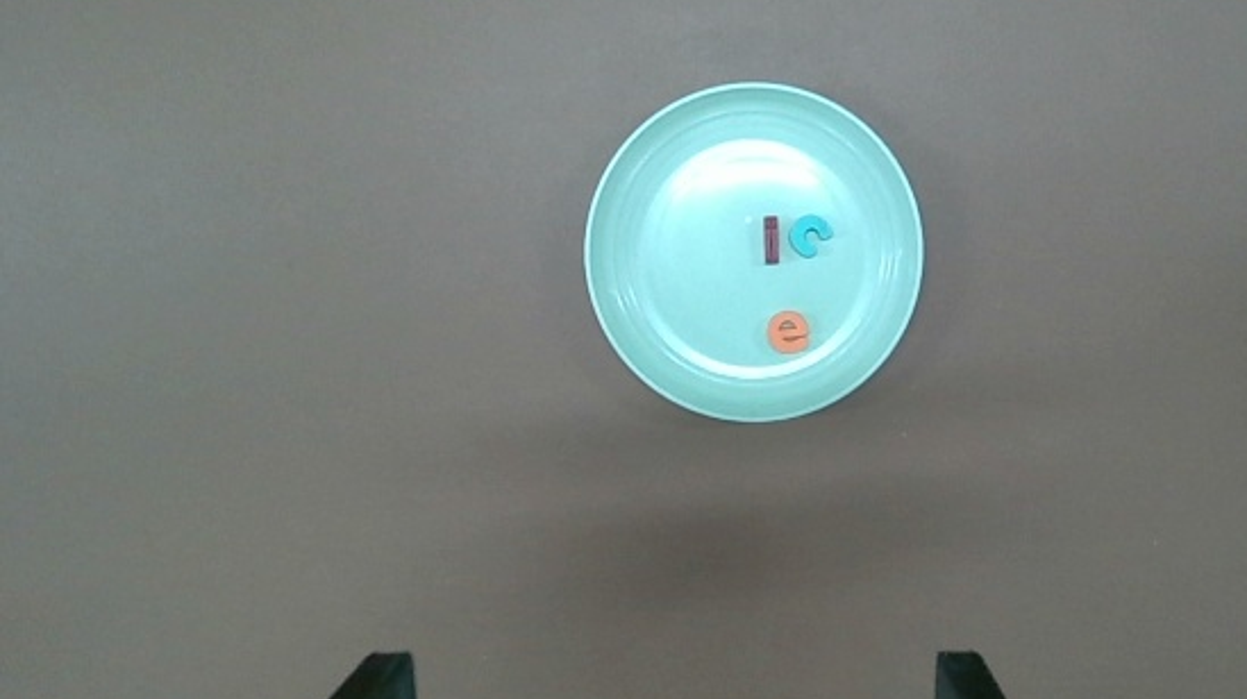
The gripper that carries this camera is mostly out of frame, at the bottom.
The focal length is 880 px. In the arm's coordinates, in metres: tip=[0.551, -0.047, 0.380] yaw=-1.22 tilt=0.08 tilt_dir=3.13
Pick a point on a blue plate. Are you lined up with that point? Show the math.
Blue plate: at (709, 318)
Spot straight below the gripper: (734, 342)
Gap right in the image ≈ -0.015 m
Gap up in the image ≈ 0.015 m
Image right, in the arm's axes = (cos(yaw), sin(yaw)) = (cos(-1.22), sin(-1.22)) = (0.344, -0.939)
Image up, in the arm's axes = (-sin(yaw), cos(yaw)) = (0.939, 0.344)
Move = gap right × image right + gap up × image up = -0.015 × (0.344, -0.939) + 0.015 × (0.939, 0.344) = (0.009, 0.019) m
Goal = tip + move = (0.551, -0.047) + (0.009, 0.019) = (0.560, -0.028) m
Distance to move = √(0.009² + 0.019²) = 0.021 m
Lined up (within 0.02 m)? 0.021 ≥ 0.02, so no
